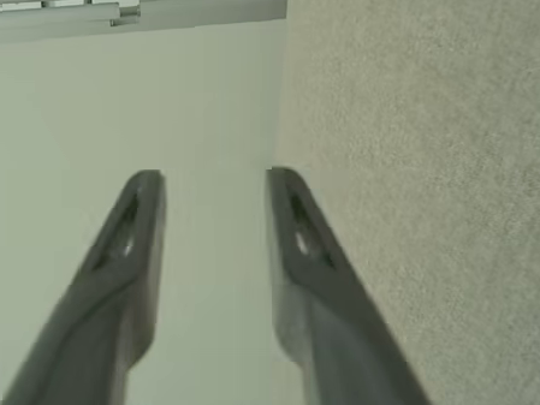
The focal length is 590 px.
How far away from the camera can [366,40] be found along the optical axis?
0.294 m

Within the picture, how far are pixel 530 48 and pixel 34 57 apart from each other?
2.235ft

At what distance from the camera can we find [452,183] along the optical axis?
0.234 meters

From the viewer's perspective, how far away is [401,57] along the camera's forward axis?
10.24 inches

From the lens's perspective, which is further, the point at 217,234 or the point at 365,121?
the point at 217,234

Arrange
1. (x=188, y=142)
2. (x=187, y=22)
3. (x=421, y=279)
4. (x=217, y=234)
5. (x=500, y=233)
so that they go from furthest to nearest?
(x=217, y=234)
(x=188, y=142)
(x=187, y=22)
(x=421, y=279)
(x=500, y=233)

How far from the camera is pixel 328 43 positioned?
1.136 feet

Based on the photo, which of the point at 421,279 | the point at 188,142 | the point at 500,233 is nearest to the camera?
the point at 500,233

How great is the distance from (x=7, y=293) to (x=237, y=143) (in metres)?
0.464

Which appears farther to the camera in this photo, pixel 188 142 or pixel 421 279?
pixel 188 142

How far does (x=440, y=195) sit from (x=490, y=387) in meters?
0.071

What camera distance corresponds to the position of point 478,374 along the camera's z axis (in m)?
0.236

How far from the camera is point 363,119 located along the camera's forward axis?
1.004 ft

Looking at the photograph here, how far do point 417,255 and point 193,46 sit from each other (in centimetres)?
57.7

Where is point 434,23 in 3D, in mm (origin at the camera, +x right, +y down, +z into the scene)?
(63, -69, 232)

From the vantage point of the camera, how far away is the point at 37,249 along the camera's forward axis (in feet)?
3.014

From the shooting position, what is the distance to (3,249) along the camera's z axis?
90.4cm

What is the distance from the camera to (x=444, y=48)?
22.7 centimetres

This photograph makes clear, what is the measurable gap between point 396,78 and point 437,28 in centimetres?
3.9

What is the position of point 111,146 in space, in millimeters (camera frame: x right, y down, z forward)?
(-228, -80, 835)

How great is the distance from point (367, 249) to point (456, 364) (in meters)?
0.083

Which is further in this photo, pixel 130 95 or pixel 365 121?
pixel 130 95

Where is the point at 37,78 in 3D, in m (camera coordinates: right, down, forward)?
(-0.307, -0.163, 0.747)
